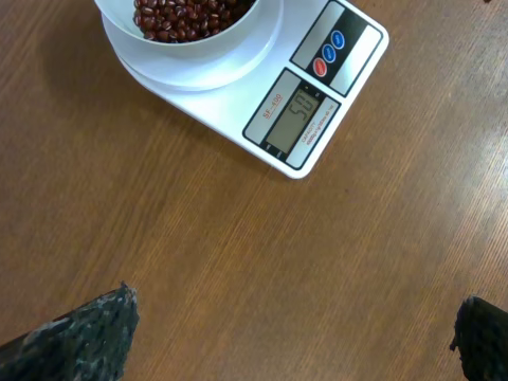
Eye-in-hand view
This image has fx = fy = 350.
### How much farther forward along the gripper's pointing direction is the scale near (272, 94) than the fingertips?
21.3 centimeters

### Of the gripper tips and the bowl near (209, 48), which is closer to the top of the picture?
The bowl near (209, 48)

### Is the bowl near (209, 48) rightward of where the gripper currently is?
No

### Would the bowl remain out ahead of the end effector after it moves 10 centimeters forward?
Yes

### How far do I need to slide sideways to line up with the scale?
Left: 2.4 centimeters

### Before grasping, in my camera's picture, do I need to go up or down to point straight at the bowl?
Up

